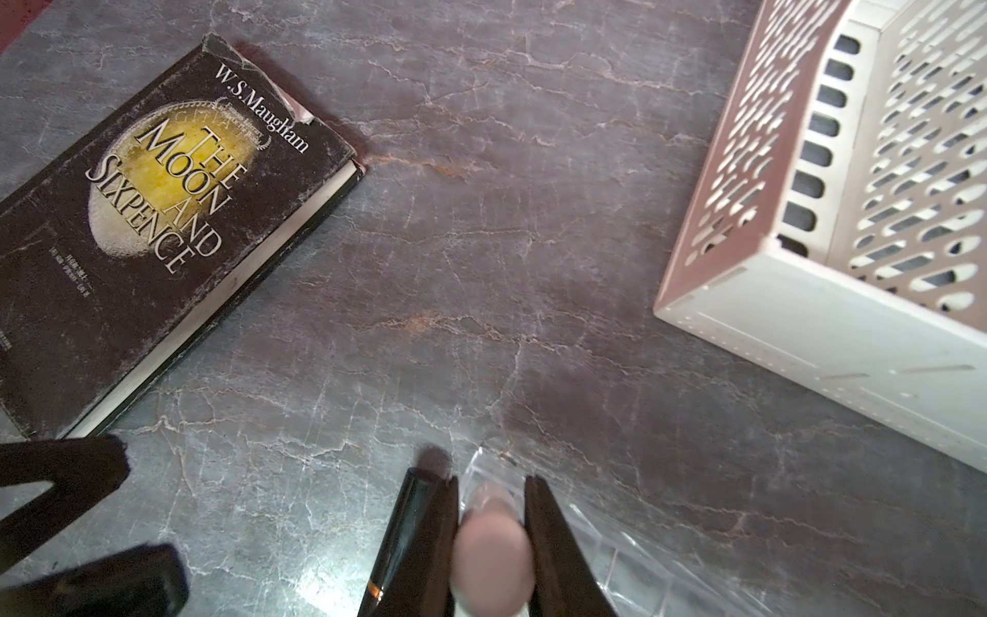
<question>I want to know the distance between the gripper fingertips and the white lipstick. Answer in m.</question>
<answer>0.024 m.</answer>
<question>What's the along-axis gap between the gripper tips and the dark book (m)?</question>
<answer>0.138 m.</answer>
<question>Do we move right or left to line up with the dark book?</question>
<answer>Left.</answer>
